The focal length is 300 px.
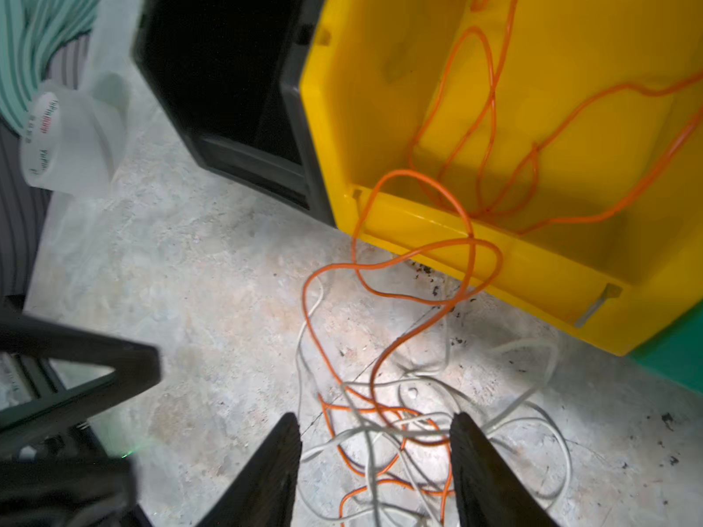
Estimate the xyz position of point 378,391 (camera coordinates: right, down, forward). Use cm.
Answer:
(1.6, 6.7, 16.6)

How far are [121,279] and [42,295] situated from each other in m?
0.183

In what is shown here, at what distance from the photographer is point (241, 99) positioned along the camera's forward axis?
0.655ft

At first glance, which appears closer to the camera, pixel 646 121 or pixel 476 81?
pixel 646 121

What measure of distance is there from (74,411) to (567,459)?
194mm

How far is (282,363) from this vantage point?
0.201 meters

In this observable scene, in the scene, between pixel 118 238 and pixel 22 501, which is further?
pixel 118 238

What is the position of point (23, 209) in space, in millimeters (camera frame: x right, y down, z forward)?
(-441, -69, 435)

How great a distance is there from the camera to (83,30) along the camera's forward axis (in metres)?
0.407

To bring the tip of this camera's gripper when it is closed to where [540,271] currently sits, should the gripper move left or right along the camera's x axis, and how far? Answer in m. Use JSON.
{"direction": "right", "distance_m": 0.056}

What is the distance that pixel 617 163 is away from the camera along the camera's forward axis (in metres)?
0.113

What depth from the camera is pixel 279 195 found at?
0.164m

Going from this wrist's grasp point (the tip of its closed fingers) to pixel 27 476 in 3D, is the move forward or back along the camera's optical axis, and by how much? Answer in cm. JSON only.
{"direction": "back", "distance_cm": 2.5}

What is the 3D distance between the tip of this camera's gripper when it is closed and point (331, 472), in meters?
0.109

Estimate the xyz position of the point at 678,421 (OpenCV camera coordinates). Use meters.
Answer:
(0.124, 0.056, 0.104)

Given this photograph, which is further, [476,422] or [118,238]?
[118,238]

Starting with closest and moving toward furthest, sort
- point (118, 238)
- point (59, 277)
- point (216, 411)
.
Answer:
point (216, 411) → point (118, 238) → point (59, 277)

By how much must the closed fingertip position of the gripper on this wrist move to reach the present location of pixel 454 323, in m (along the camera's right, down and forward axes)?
(0.047, -0.021, 0.052)

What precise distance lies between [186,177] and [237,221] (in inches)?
3.01

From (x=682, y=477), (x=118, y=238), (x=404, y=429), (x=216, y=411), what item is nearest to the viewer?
(x=682, y=477)

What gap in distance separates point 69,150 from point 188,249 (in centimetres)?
15.2

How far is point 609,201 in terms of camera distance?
0.114 metres

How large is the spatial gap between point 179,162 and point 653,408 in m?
0.341

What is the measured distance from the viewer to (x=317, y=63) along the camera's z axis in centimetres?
9.6

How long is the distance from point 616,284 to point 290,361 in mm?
174

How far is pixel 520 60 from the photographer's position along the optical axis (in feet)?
0.436

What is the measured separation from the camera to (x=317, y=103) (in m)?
0.100
